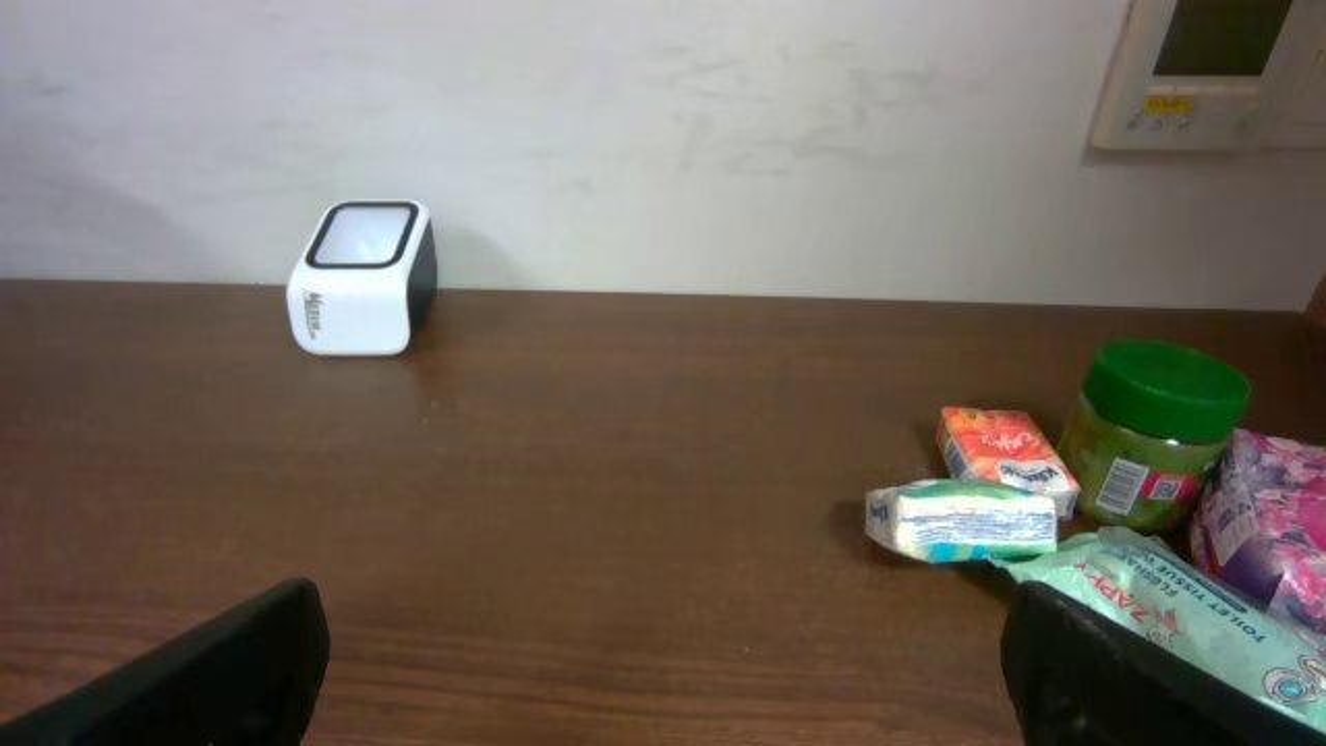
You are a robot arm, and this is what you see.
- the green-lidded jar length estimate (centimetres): 9.9
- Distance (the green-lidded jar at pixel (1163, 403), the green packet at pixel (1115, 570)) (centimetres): 8.9
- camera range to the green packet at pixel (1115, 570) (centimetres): 28.3
